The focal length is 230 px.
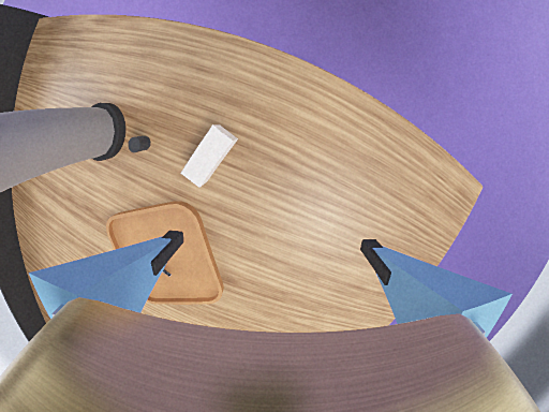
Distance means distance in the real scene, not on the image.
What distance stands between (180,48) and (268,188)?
0.759 ft

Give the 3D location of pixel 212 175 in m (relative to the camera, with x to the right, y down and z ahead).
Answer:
(-0.083, -0.041, 0.294)

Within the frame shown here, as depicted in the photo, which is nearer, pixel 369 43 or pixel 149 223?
pixel 149 223

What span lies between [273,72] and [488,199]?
6.509 feet

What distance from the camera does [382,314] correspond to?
38.1 cm

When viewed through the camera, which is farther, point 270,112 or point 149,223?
point 149,223

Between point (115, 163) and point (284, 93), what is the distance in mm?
274

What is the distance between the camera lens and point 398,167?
0.284m

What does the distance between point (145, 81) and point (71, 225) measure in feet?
1.084

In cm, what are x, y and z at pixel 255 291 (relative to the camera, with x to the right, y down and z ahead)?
(-3.1, 14.3, 35.8)

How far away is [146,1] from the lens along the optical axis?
0.835 meters

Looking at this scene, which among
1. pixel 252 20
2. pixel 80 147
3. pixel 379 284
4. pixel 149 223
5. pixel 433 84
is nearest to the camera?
pixel 80 147

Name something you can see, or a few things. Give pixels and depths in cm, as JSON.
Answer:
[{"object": "cap", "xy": [138, 144], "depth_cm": 25.1}, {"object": "box", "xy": [208, 155], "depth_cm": 25.1}, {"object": "tray", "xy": [187, 262], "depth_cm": 33.9}]

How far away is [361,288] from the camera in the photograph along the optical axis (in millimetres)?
355

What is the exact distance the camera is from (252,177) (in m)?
0.294

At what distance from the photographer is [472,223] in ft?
4.279

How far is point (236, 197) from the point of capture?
11.96 inches

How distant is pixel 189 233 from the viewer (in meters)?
0.321
